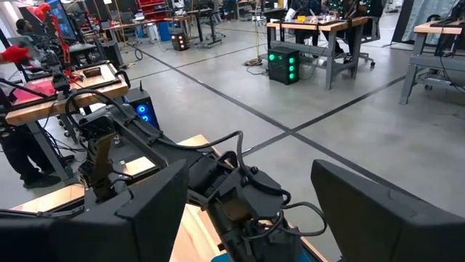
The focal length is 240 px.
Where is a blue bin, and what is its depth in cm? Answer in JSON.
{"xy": [163, 25], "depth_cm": 652.7}
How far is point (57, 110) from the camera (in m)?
1.63
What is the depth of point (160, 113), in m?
3.25
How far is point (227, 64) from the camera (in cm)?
492.7
